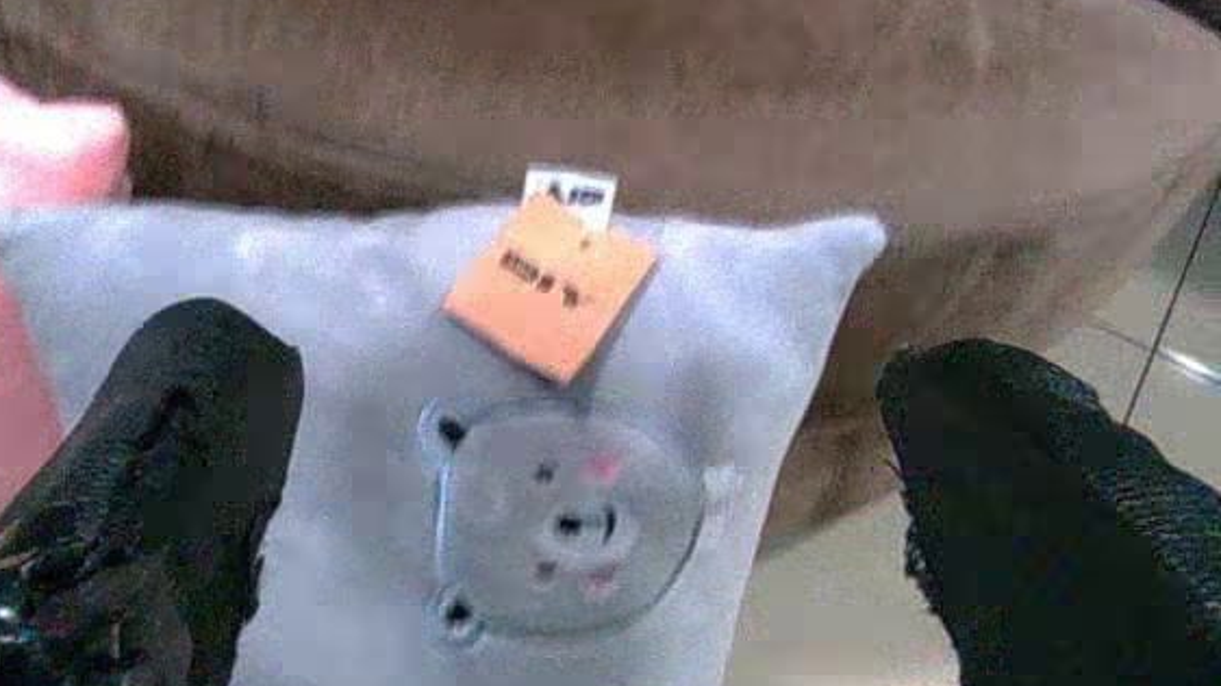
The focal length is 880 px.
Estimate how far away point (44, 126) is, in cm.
30.1
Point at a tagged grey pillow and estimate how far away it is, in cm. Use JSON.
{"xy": [509, 559], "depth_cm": 24.7}
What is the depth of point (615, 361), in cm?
23.7
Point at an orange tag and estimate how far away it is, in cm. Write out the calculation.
Pixel: (552, 283)
Edges: (494, 243), (613, 323)
Span in pixels = sqrt((613 - 494)**2 + (323 - 243)**2) = 143 px
Physical span ~ 4.1 cm
Distance from the camera = focal length * physical span / span in pixels = 880 * 4.1 / 143 = 25.2 cm
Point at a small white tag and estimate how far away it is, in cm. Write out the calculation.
Pixel: (585, 194)
Edges: (525, 191), (613, 204)
Span in pixels = sqrt((613 - 525)**2 + (204 - 191)**2) = 89 px
Physical span ~ 2.7 cm
Distance from the camera = focal length * physical span / span in pixels = 880 * 2.7 / 89 = 26.7 cm
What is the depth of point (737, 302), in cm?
24.5
